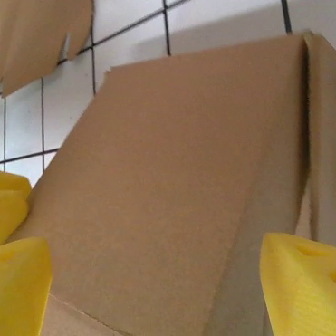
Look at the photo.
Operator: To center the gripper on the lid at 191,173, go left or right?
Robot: right
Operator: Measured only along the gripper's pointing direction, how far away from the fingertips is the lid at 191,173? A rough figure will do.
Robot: about 7 cm
